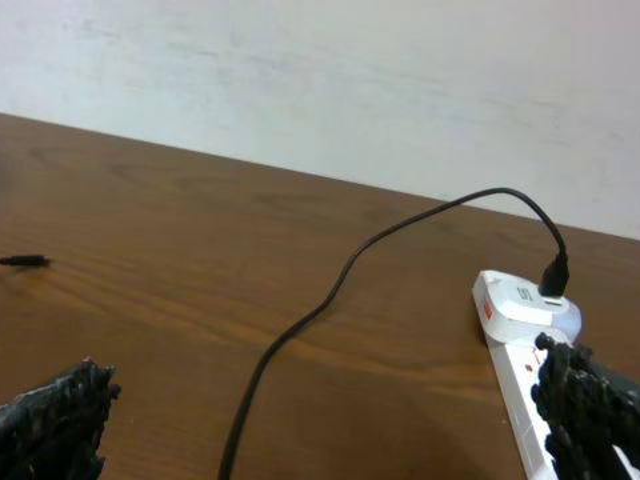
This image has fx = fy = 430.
Prompt: What's the distance to the spot at <111, 88> from the camera position?
Response: 60.0 cm

Prompt: What's the distance to the spot at <48, 39> from the camera position?
Response: 57.8 cm

Prompt: What's the distance to the spot at <3, 43> from the camera position?
Response: 58.9 cm

Prompt: What's the distance to the spot at <234, 51> from the camera position?
Response: 55.4 cm

Prompt: What's the distance to the spot at <448, 331> from the camera position?
Response: 37.5 cm

